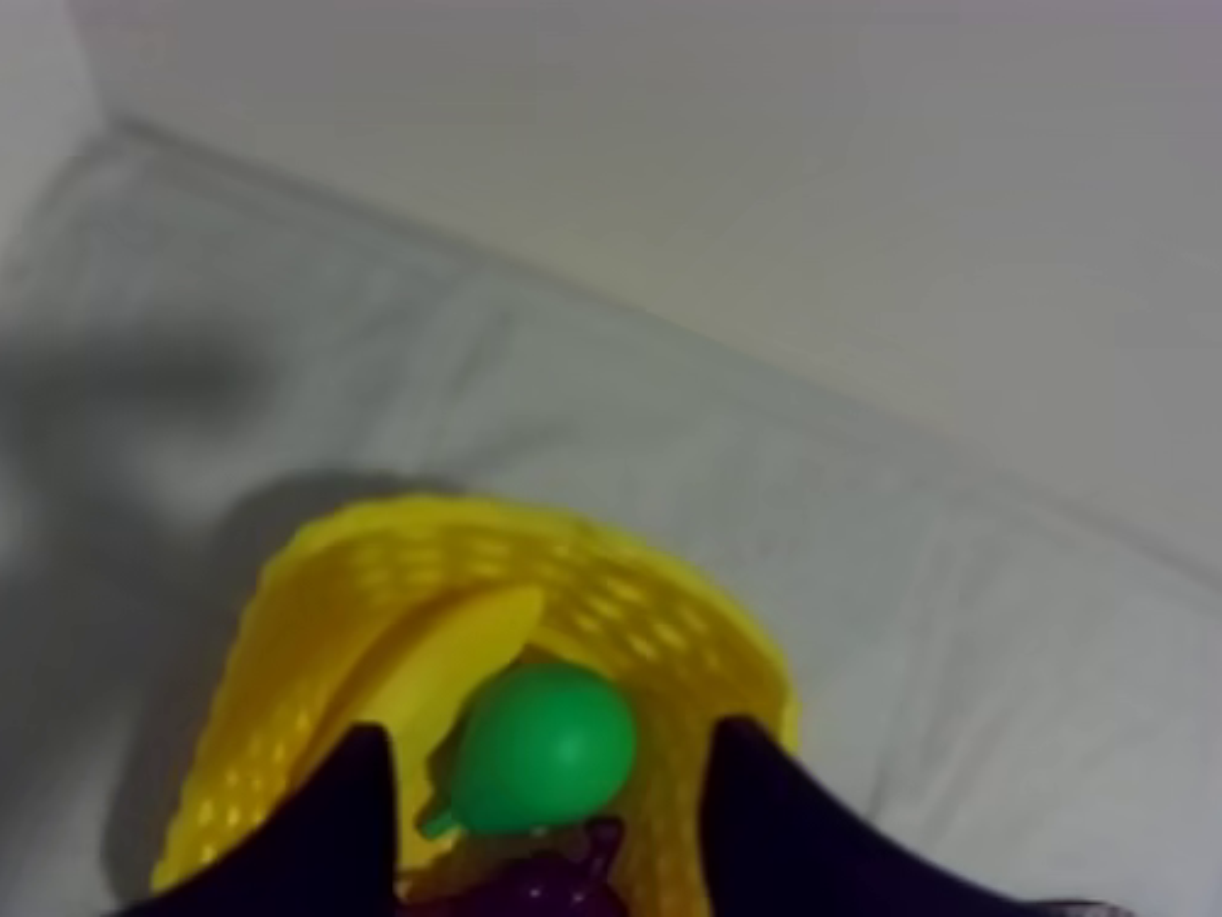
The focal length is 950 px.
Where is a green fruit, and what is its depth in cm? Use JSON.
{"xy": [550, 730], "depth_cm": 34.5}
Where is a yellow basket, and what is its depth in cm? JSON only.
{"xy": [640, 623], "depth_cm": 35.5}
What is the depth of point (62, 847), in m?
0.362
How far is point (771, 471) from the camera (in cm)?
47.0
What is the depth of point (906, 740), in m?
0.438
